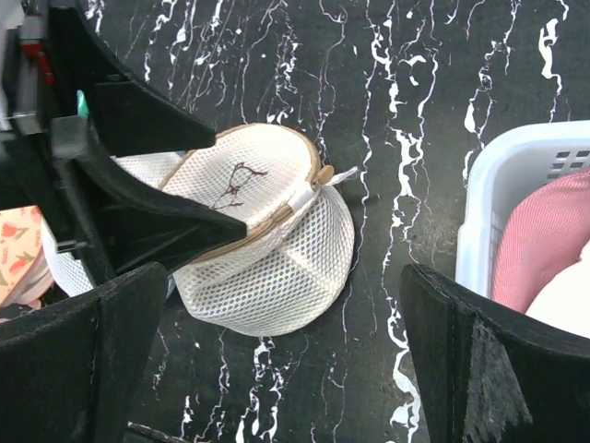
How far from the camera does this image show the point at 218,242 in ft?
0.761

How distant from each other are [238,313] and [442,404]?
22.5 centimetres

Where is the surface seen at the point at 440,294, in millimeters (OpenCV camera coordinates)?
(40, 20, 108)

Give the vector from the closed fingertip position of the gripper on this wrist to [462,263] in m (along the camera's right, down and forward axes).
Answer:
(0.105, 0.006, 0.086)

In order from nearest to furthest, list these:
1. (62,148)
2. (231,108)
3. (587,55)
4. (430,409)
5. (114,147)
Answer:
(430,409) < (62,148) < (114,147) < (587,55) < (231,108)

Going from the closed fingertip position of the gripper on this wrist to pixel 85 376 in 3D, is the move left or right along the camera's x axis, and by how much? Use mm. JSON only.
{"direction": "left", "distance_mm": 42}

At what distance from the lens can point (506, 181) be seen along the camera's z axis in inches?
9.62

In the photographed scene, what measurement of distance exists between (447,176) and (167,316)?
31.8 centimetres

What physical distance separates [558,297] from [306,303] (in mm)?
180

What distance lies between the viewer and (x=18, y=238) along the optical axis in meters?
0.509

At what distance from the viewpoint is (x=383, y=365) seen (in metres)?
0.343

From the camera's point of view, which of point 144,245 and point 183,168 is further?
point 183,168

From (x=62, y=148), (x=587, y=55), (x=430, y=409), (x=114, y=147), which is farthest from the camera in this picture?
(x=587, y=55)

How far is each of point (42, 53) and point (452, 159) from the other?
301 mm

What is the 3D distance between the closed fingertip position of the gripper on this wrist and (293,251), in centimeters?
16.1

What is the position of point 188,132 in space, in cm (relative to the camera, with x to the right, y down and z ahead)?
(-7.5, -6.2, 28.3)

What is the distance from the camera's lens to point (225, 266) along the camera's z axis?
0.292 meters

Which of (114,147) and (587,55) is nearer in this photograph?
(114,147)

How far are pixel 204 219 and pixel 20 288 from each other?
0.394 metres

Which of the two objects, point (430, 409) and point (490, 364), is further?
point (430, 409)

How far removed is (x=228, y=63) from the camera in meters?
0.451

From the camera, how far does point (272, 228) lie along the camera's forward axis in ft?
0.933

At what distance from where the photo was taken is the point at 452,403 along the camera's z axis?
100 millimetres

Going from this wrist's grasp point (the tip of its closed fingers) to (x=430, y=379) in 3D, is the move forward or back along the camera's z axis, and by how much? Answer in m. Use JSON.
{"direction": "back", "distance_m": 0.034}

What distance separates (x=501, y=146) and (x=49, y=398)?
0.247 m

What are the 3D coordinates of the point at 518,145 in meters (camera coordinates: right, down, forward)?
(0.132, -0.045, 0.233)

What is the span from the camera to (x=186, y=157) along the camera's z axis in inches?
14.64
